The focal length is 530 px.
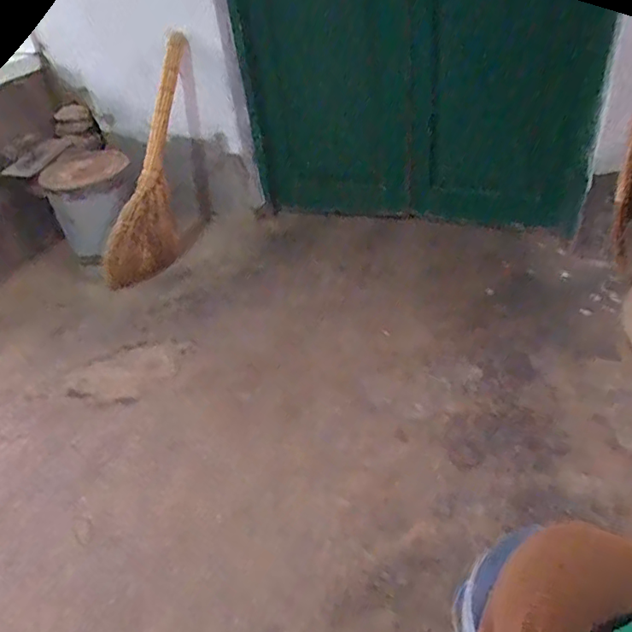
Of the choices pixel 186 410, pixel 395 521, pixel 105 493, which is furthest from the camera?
pixel 186 410

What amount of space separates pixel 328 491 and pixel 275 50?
1.18m

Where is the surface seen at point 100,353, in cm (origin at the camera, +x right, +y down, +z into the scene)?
(-54.2, 9.3, 133.4)

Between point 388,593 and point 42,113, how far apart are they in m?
1.67

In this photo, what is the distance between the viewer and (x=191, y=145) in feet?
5.44

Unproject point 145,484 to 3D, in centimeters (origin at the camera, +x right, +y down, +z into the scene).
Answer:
(-32.0, 31.6, 99.5)

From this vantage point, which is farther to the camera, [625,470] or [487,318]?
[487,318]

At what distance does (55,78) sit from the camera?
167.3 cm

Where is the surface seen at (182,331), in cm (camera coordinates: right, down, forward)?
(-33.6, 4.0, 133.4)

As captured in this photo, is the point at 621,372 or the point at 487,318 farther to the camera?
the point at 487,318

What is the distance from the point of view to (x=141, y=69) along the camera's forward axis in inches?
61.45

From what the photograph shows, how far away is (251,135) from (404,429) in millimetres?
1106

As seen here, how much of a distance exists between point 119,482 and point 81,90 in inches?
51.32

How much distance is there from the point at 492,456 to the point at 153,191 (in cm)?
113.9

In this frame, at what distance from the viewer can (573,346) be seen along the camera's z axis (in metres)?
1.17

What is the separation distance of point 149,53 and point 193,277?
25.55 inches

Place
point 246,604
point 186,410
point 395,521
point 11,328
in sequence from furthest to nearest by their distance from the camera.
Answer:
point 11,328
point 186,410
point 395,521
point 246,604

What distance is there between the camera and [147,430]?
1.11 metres

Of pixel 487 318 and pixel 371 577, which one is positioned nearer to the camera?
pixel 371 577

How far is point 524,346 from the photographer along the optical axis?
1186 mm

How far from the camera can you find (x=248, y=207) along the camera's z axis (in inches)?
68.66

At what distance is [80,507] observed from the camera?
3.190 ft

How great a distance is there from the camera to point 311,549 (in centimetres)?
87.5
